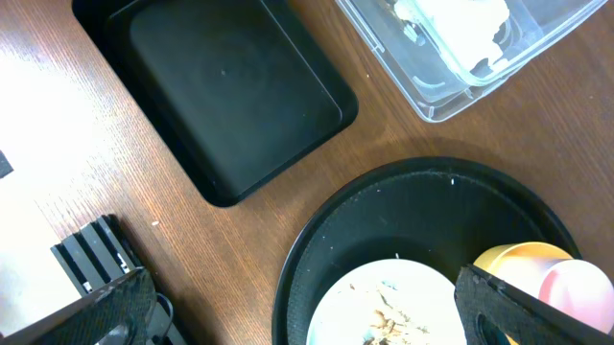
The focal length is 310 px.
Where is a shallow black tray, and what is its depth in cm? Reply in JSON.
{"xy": [429, 210], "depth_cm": 36.5}
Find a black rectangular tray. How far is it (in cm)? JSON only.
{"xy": [244, 96], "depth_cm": 35.7}
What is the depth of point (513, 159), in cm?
38.0
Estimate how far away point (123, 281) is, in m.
0.081
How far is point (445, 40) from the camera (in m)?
0.277
